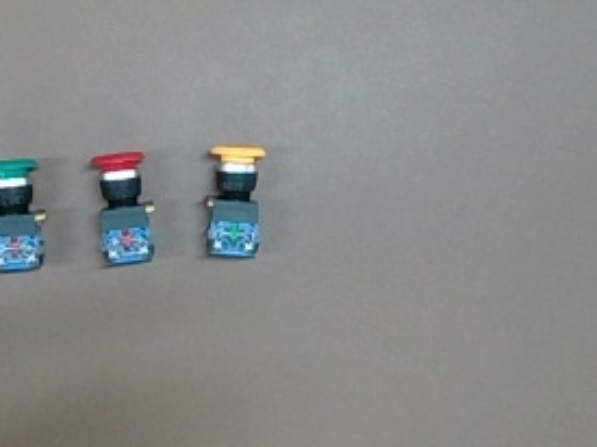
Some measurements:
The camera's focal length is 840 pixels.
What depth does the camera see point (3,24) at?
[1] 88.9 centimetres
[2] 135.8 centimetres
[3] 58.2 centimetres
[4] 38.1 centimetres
[3] 58.2 centimetres
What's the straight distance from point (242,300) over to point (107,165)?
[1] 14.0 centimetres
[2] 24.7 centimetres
[1] 14.0 centimetres
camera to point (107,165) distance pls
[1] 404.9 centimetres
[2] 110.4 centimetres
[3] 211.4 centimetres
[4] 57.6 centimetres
[4] 57.6 centimetres
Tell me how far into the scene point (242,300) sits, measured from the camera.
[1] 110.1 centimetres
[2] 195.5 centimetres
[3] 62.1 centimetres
[3] 62.1 centimetres
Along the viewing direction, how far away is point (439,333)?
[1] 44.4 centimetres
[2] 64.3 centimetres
[2] 64.3 centimetres
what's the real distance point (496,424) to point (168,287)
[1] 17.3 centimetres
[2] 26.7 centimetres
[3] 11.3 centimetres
[2] 26.7 centimetres
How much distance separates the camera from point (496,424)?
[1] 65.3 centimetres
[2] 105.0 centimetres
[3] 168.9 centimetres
[1] 65.3 centimetres
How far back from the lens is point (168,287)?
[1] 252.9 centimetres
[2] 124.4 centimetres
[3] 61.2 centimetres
[3] 61.2 centimetres
